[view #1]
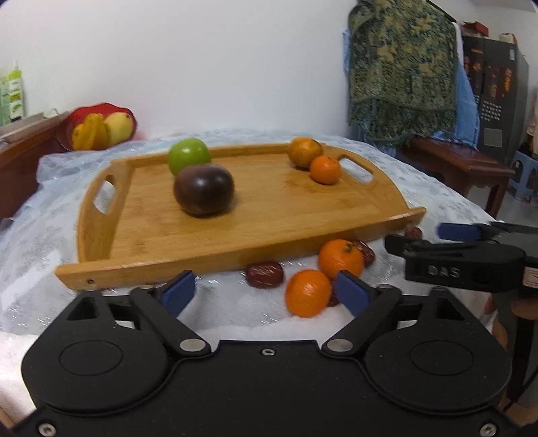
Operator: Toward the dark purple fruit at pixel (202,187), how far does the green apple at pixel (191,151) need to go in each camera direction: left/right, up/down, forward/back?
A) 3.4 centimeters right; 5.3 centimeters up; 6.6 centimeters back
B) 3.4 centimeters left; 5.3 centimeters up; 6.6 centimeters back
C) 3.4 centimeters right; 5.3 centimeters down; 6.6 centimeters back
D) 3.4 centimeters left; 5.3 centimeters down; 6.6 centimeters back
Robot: C)
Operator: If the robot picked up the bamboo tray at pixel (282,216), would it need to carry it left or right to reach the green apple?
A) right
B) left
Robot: B)
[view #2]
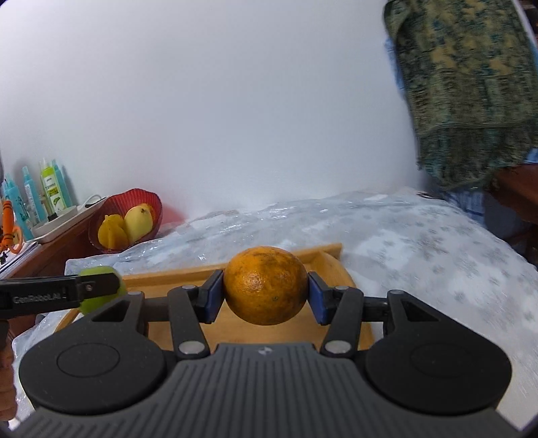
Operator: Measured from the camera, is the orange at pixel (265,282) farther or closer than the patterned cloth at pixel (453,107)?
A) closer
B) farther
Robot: A)
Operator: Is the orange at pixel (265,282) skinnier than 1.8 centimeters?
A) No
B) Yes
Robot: A)
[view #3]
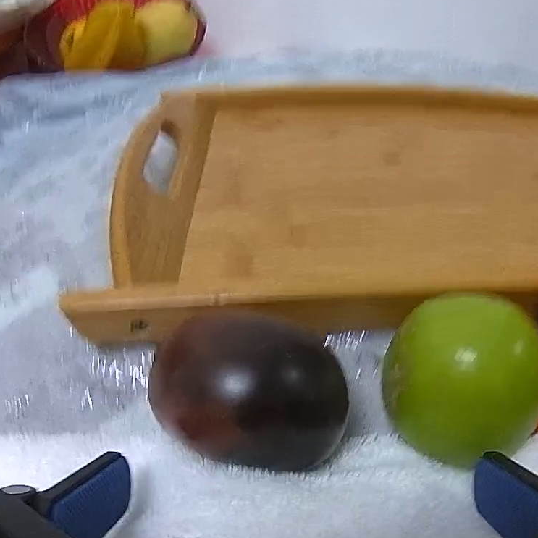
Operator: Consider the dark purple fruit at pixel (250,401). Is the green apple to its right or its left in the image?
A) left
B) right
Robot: B)
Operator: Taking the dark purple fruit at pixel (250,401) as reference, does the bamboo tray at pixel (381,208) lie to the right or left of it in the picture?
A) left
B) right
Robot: B)
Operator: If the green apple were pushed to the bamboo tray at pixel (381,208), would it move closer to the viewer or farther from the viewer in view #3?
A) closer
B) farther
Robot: B)
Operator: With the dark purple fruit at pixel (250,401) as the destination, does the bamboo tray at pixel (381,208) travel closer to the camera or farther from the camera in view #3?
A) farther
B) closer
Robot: B)
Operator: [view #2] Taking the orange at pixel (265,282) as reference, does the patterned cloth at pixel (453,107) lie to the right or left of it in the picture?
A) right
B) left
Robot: A)
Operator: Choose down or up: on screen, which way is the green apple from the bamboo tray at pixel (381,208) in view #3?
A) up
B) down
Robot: B)
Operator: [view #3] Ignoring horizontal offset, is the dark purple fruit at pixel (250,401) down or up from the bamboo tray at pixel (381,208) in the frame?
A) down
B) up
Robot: A)
